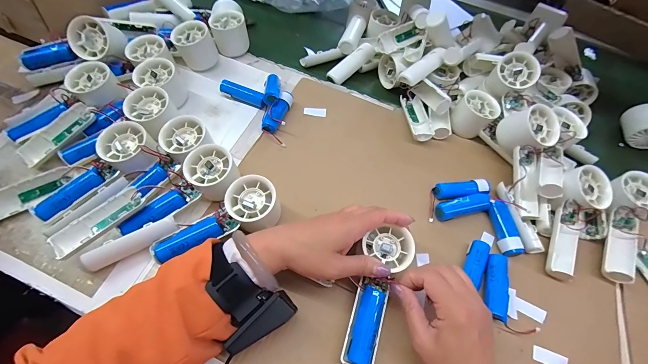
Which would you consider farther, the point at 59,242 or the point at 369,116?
the point at 369,116

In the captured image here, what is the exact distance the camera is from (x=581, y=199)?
38.5cm

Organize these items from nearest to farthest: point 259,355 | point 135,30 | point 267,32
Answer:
point 259,355
point 135,30
point 267,32

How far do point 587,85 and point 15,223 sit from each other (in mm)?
868

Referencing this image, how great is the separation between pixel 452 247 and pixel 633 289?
8.90 inches

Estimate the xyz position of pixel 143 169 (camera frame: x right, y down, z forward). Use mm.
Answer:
(-227, -16, 382)

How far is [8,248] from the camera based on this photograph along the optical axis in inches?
13.52

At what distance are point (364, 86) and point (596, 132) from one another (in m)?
0.42

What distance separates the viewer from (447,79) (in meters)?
0.50

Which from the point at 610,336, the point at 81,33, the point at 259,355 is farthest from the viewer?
the point at 81,33

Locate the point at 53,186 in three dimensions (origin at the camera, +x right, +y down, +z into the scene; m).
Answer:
(-0.338, 0.005, 0.379)

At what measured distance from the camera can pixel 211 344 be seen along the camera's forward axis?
0.28m

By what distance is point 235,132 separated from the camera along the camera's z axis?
0.46 m

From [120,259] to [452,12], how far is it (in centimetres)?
76.8

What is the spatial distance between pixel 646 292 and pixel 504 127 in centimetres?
26.2

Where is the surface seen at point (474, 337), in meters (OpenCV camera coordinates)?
(0.130, 0.135, 0.262)

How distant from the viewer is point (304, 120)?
0.48m

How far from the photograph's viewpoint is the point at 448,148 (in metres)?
0.47

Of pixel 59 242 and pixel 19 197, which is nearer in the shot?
pixel 59 242

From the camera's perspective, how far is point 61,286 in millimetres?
334

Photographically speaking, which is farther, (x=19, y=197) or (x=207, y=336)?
(x=19, y=197)

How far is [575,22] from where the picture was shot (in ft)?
2.23

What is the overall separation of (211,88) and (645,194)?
63.4 cm
